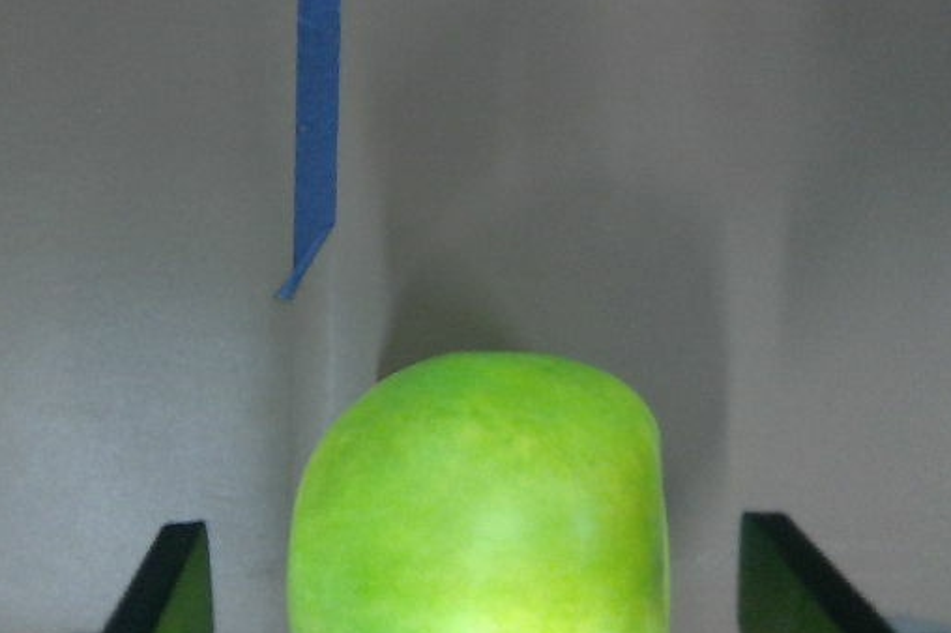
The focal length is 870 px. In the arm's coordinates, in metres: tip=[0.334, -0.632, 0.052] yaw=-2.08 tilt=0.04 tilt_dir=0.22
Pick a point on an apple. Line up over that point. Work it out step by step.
Apple: at (482, 521)
Going straight down, the gripper lands at: (468, 536)
Error right in the picture ~ 0.002 m
Error up in the picture ~ 0.005 m
Picture right, in the arm's axes = (cos(yaw), sin(yaw)) = (cos(-2.08), sin(-2.08)) = (-0.487, -0.873)
Picture up, in the arm's axes = (-sin(yaw), cos(yaw)) = (0.873, -0.487)
Move = error right * picture right + error up * picture up = 0.002 * (-0.487, -0.873) + 0.005 * (0.873, -0.487) = (0.003, -0.004) m
Goal = tip + move = (0.334, -0.632) + (0.003, -0.004) = (0.337, -0.636) m
Distance to move = sqrt(0.003**2 + (-0.004)**2) = 0.005 m
Lined up before the move (within 0.02 m)? 0.005 < 0.02, so yes
